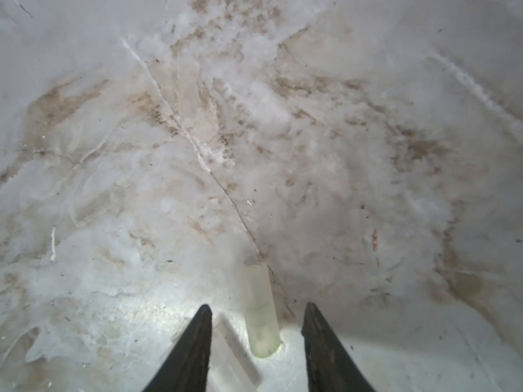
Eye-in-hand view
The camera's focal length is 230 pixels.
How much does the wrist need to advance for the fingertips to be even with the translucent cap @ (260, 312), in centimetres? 1.4
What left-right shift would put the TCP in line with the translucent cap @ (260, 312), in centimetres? right 0.2
